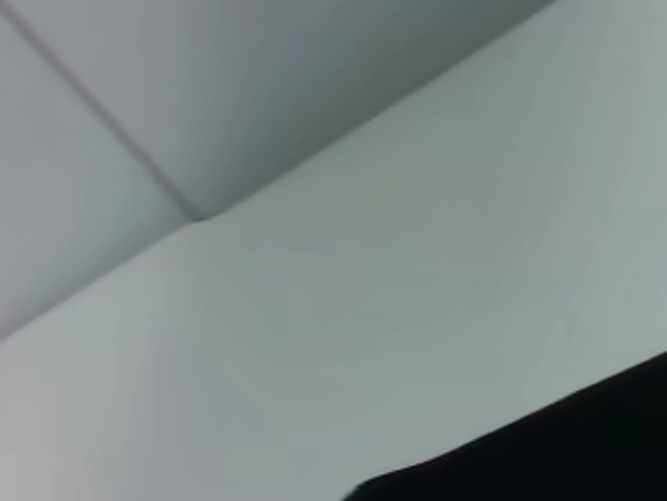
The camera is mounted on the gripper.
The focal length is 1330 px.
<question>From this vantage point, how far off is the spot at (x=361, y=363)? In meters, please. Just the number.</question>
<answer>0.637</answer>
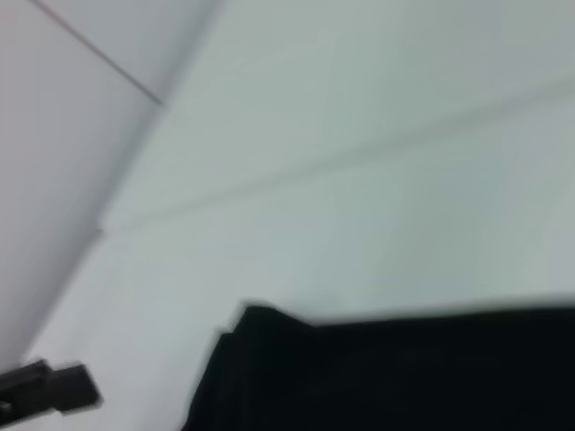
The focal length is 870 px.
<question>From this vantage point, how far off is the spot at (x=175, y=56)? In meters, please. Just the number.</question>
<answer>0.949</answer>
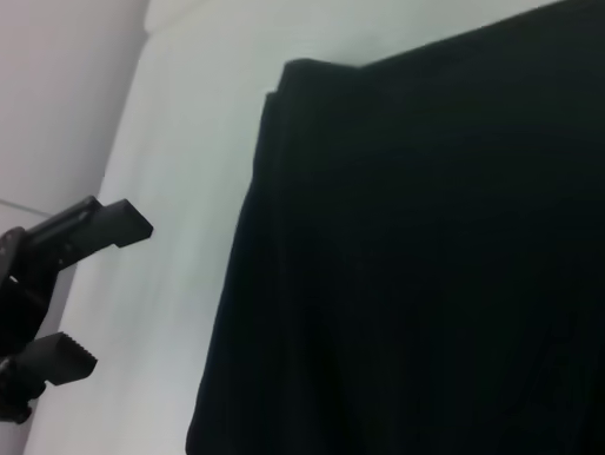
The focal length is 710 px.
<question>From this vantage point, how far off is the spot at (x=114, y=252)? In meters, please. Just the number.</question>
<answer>0.695</answer>
